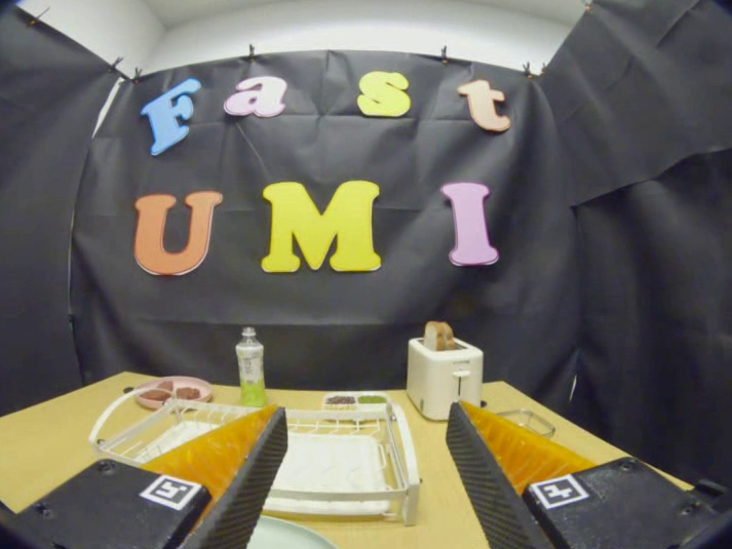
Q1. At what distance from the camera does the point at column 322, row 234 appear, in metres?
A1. 0.921

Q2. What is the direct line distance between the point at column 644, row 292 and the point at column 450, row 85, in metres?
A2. 1.024

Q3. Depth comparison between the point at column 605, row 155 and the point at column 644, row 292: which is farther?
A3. point at column 605, row 155

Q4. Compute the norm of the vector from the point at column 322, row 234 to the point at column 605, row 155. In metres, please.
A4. 0.928

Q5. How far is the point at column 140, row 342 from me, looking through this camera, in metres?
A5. 0.823

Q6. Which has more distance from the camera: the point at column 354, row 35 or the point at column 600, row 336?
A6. point at column 354, row 35

